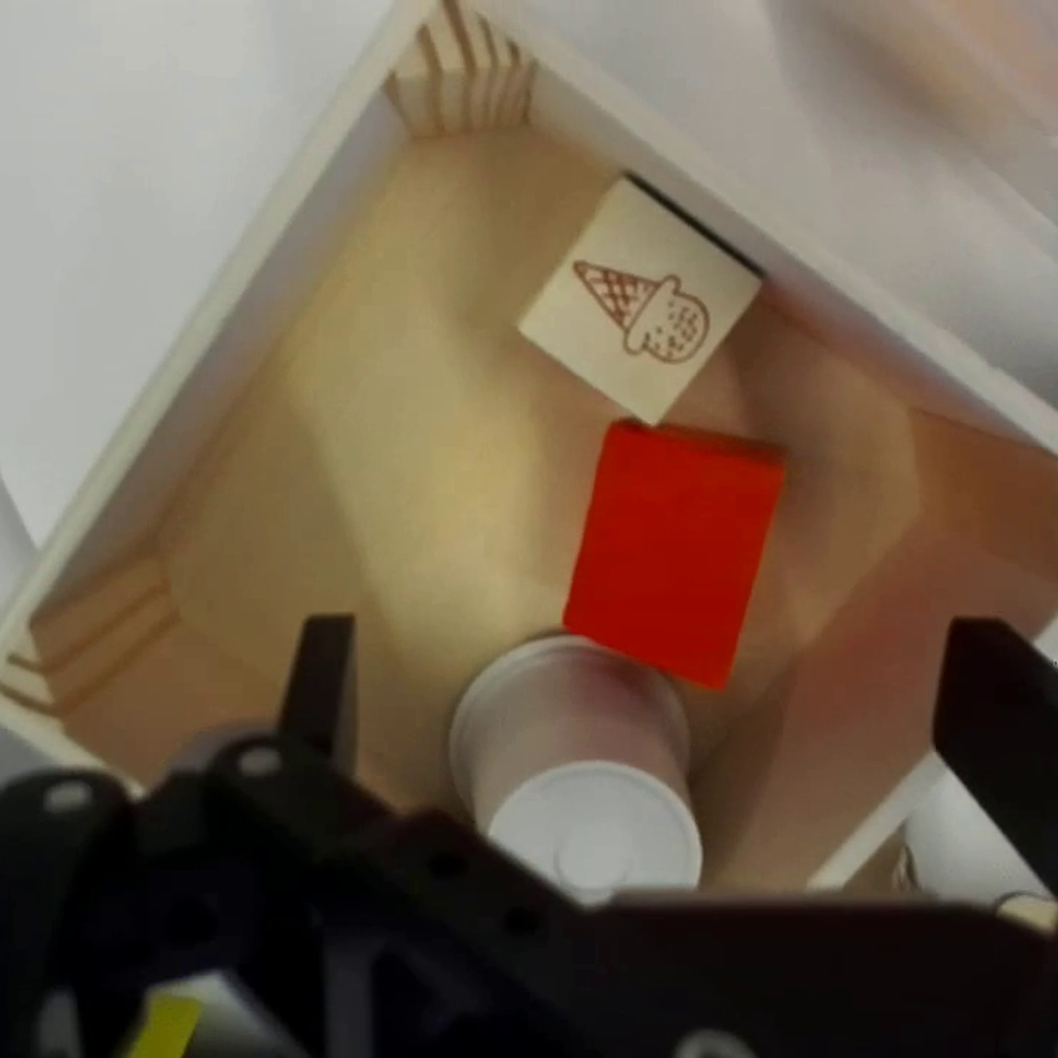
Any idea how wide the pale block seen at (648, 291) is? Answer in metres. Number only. 0.030
